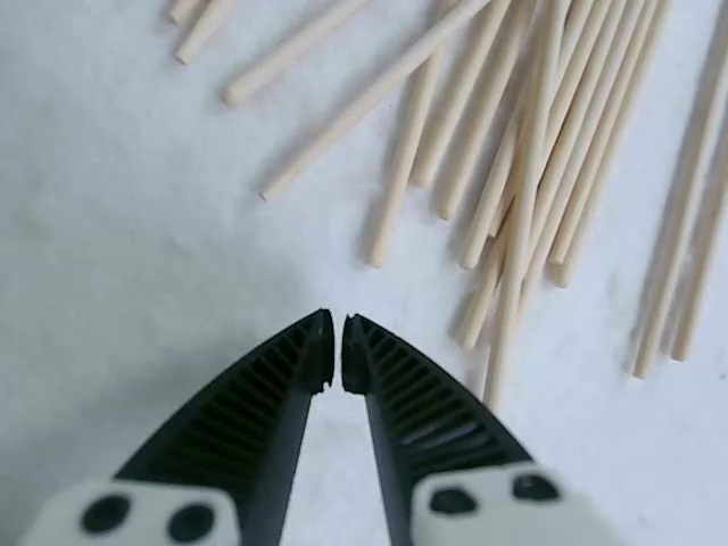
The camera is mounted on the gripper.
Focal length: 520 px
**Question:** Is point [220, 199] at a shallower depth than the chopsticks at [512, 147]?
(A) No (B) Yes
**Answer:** B

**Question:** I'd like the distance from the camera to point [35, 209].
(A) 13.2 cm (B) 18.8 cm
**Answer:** A

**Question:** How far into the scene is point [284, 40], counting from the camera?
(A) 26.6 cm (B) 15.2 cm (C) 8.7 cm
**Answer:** B

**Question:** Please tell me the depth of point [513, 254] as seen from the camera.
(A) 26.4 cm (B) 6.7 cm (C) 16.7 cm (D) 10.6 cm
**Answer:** C

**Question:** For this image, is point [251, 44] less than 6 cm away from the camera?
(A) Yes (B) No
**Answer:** B

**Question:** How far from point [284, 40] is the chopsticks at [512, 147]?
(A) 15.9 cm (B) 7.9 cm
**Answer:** B

